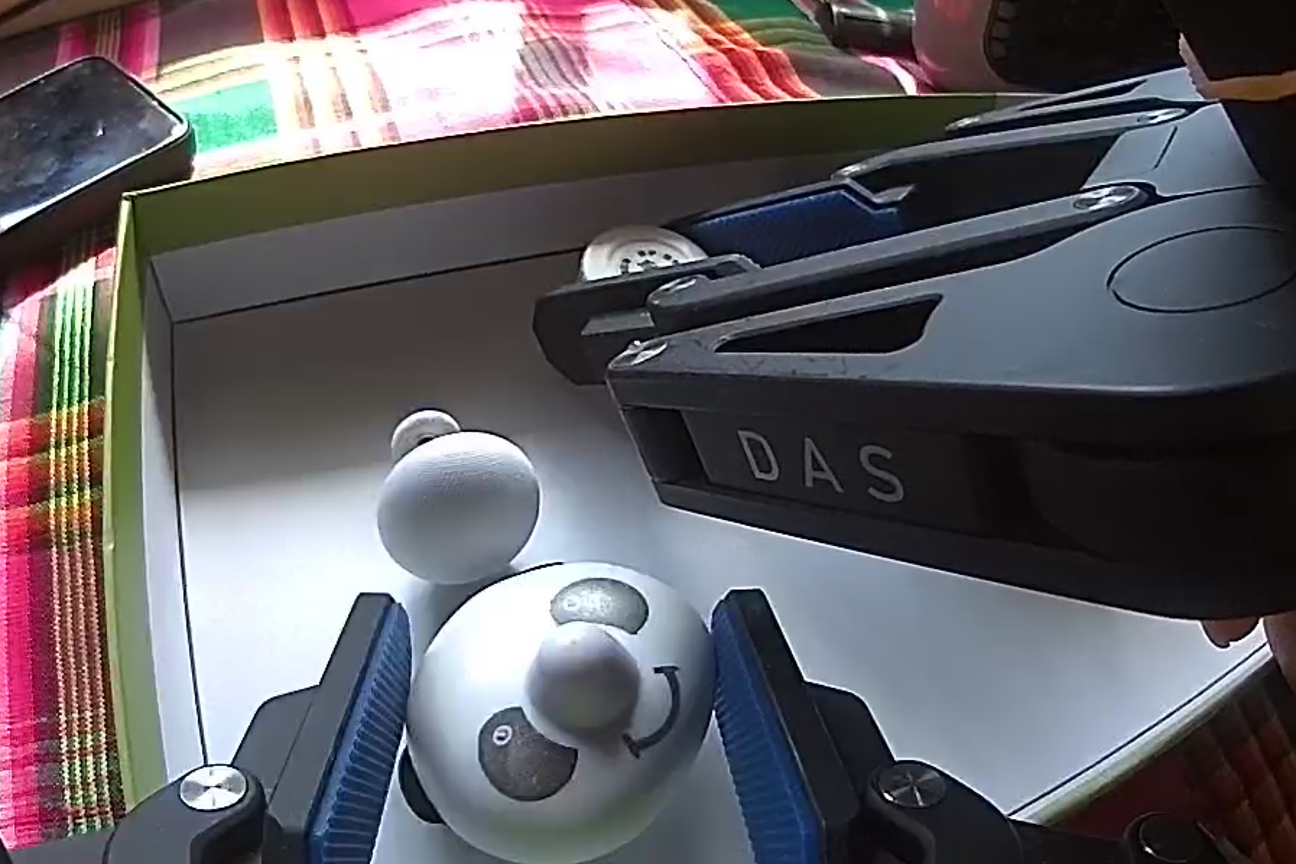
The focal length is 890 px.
Q1. If motion from the white ball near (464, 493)'s position to the black phone's position continued one more equal step, would it end up to the right or left of the black phone?
A1. Left

Q2. Suppose the white panda-faced round toy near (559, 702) were placed in the black phone's spot. Would it appear larger in the camera image than it does now?
A2. No

Q3. If a divider is placed between the black phone and the white panda-faced round toy, on which side of it in the image does the white panda-faced round toy end up, left or right?
A3. Right

